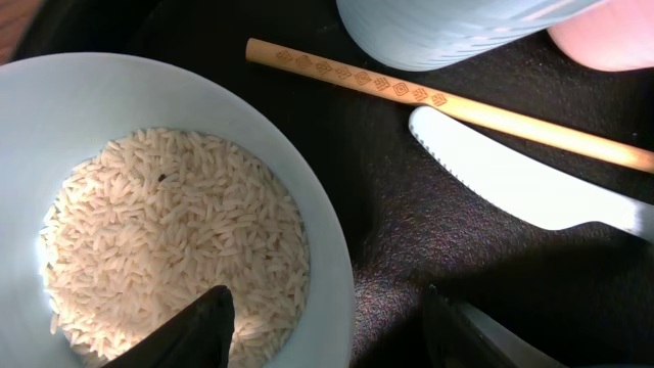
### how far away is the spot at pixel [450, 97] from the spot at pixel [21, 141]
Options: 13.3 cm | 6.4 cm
13.3 cm

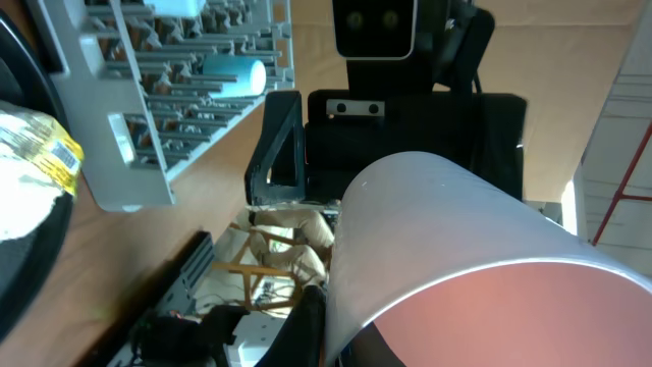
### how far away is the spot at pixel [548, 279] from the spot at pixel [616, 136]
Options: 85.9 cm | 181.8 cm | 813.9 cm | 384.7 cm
384.7 cm

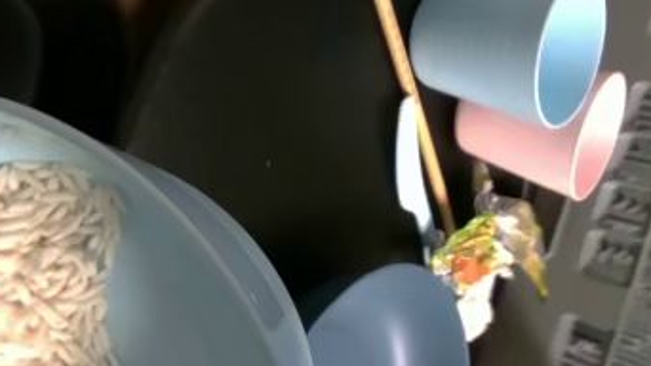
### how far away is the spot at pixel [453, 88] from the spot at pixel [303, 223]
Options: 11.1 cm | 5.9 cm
11.1 cm

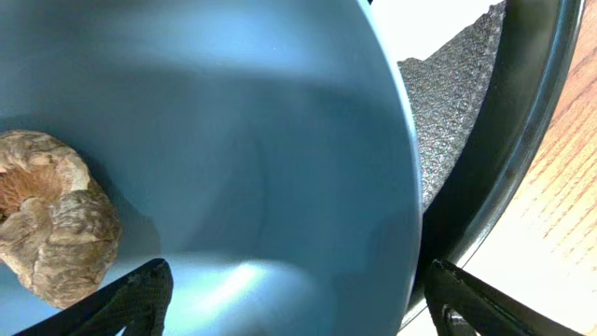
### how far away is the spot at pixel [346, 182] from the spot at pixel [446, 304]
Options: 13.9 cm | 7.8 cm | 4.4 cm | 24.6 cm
4.4 cm

